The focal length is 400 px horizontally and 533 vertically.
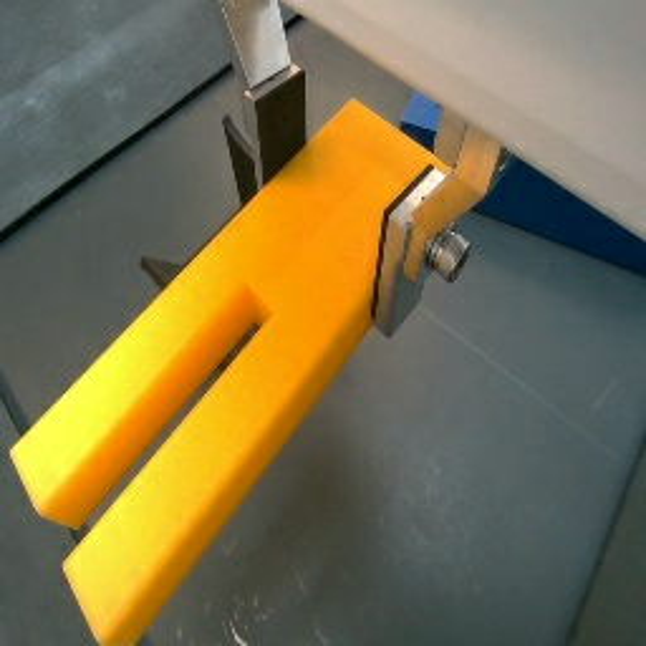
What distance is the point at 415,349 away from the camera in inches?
11.46

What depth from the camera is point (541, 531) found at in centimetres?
22.9

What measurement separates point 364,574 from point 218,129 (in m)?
0.367

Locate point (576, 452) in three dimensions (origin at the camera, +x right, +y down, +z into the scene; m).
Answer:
(0.166, 0.062, 0.247)

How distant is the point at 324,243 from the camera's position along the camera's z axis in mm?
138

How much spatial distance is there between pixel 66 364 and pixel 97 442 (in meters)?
0.234

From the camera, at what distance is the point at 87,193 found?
1.324 feet

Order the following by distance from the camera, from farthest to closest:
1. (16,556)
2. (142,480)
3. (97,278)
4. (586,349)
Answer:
(97,278) → (586,349) → (16,556) → (142,480)

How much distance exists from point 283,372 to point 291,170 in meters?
0.064

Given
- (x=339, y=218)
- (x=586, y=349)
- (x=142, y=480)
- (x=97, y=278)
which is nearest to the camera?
(x=142, y=480)

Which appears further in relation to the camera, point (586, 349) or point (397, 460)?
point (586, 349)

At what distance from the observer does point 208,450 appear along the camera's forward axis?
11.3 cm

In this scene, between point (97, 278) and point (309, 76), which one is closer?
point (97, 278)

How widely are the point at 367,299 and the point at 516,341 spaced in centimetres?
20.3

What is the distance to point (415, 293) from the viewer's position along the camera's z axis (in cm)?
13.3

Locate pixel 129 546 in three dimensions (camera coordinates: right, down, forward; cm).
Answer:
(-5.0, 4.5, 10.5)

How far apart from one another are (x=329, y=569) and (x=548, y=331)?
0.666 feet

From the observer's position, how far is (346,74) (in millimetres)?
467

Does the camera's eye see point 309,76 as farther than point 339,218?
Yes

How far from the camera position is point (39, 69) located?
39.5 centimetres

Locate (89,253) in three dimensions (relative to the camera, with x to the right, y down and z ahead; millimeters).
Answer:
(-211, -49, 364)

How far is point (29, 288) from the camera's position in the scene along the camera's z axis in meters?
0.350

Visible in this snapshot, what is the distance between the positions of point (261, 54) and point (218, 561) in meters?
0.208
